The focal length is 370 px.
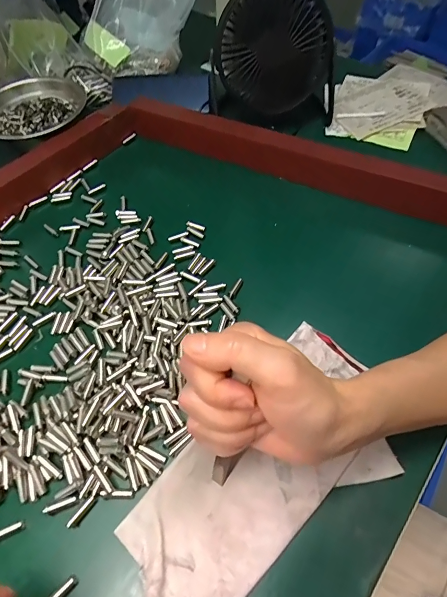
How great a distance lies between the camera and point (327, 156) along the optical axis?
1.218 ft

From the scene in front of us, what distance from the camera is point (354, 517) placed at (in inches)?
9.25

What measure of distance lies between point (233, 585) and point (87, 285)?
0.25 metres

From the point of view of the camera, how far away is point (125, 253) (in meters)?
0.36

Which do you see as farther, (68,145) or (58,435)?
(68,145)

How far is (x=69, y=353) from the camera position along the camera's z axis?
30.3cm

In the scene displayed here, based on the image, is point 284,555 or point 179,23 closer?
point 284,555

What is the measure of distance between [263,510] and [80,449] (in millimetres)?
130

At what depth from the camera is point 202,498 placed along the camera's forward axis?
0.795ft

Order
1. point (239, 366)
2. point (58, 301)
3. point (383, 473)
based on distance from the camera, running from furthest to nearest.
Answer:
point (58, 301) → point (383, 473) → point (239, 366)

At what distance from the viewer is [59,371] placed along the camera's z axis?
0.29m

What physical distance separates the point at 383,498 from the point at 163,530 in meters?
0.14

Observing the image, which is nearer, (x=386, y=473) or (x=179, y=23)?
(x=386, y=473)

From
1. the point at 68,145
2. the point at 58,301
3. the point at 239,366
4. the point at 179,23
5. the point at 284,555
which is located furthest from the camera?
the point at 179,23

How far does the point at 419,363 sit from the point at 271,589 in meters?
0.16

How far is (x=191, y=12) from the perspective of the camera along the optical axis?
19.02 inches

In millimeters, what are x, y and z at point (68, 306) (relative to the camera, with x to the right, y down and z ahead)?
(-138, 7, 330)

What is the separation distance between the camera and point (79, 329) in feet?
1.03

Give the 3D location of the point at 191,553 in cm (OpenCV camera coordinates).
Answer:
(-1.9, 15.4, 22.6)

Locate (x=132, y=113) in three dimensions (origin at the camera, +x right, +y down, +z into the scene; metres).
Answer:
(-0.108, -0.218, 0.438)

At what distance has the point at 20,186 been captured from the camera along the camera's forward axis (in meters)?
0.40

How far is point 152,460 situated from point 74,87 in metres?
0.45

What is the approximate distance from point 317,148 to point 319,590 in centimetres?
36.3
